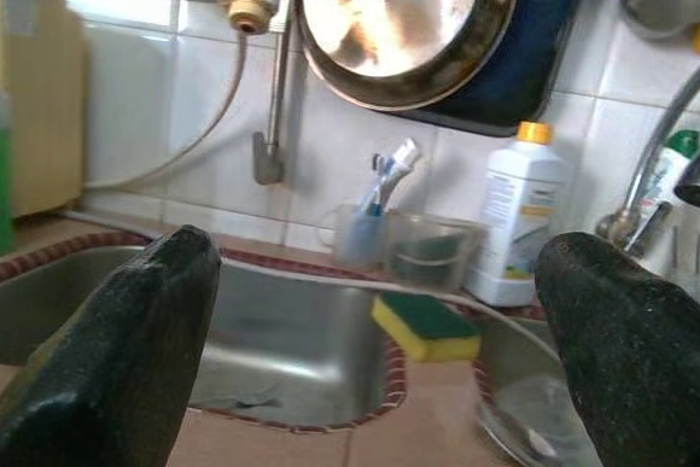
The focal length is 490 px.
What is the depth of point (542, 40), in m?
0.579
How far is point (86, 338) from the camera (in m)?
0.061
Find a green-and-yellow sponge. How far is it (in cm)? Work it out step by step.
Pixel: (429, 331)
Edge pixels: (378, 324), (477, 334)
Size in the image = √((477 - 378)² + (334 - 324)²) = 100 px
Physical size ≈ 9.8 cm
Distance = focal length · physical size / size in the image = 490 · 9.8 / 100 = 48.0 cm
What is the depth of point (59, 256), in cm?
56.6
